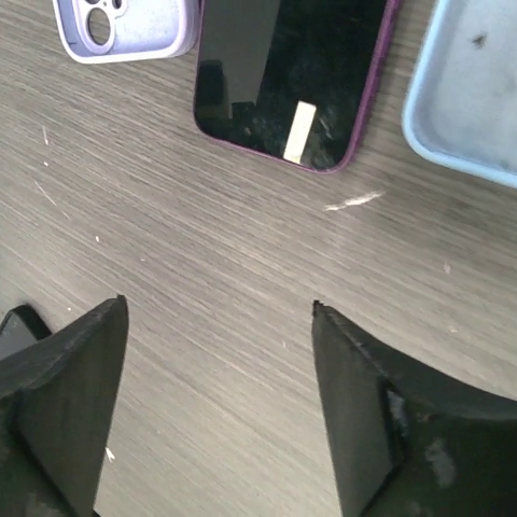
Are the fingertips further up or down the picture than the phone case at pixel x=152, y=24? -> down
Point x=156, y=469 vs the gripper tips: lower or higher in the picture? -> lower
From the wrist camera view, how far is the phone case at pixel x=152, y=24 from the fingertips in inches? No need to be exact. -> approximately 5 inches
